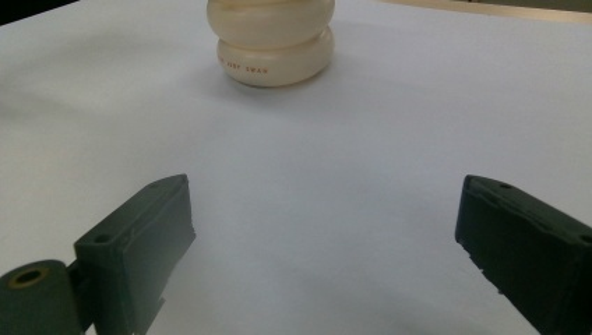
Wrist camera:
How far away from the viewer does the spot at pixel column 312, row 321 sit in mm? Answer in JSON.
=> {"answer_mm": 122}
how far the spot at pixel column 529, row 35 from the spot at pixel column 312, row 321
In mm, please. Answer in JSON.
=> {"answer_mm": 323}
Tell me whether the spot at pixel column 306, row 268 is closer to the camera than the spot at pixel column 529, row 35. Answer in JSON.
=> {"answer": true}
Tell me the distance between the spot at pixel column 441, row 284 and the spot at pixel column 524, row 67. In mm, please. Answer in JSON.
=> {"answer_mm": 213}
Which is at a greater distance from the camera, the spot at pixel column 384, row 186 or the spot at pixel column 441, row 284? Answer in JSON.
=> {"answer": "spot at pixel column 384, row 186"}
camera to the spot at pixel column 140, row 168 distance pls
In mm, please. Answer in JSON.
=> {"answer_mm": 196}
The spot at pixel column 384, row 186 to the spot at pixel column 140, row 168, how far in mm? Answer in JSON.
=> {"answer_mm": 153}
